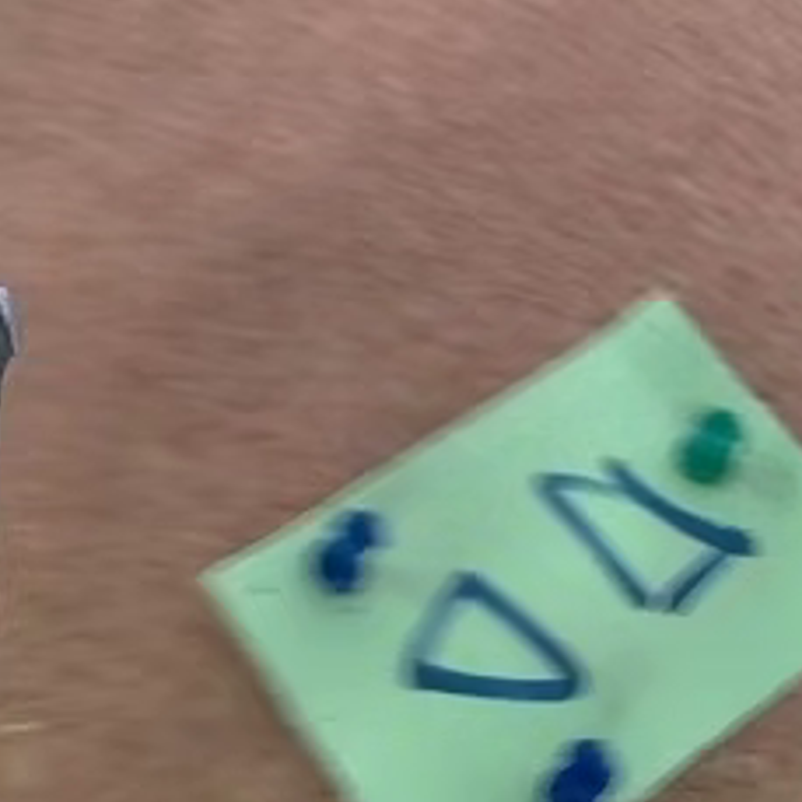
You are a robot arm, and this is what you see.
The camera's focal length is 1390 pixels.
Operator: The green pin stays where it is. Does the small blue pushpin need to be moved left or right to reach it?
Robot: right
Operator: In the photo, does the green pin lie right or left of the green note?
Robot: right
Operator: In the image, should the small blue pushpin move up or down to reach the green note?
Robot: up
